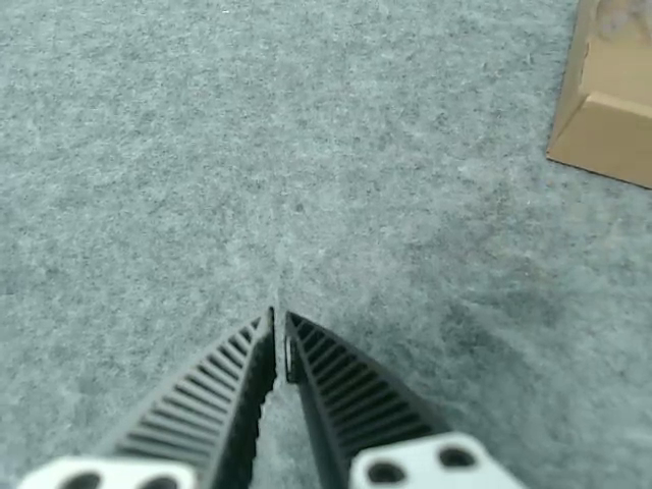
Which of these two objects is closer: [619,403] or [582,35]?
[619,403]

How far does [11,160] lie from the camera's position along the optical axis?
0.725ft

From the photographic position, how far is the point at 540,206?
194mm

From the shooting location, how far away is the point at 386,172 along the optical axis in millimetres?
205

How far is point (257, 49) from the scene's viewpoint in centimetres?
24.2

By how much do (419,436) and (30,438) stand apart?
0.15 metres

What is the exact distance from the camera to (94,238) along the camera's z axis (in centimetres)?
19.7

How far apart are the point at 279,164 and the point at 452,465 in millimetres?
157

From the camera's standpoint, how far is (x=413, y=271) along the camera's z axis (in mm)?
183

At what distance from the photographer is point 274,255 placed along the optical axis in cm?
18.7

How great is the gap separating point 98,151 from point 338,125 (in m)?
0.12

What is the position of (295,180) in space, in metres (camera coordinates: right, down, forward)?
(-0.013, -0.030, 0.202)

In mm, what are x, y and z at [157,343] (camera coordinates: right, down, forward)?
(-63, 36, 174)

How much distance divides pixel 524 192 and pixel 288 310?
0.11 meters

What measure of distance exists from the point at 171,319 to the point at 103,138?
0.10 m

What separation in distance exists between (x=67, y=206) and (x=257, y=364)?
0.15 m

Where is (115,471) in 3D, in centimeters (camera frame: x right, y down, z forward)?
(-3.2, 3.4, 7.0)

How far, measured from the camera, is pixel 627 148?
0.18m

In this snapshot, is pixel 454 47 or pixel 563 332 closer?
pixel 563 332

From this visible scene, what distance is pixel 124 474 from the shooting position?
69 millimetres

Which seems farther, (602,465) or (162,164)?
(162,164)
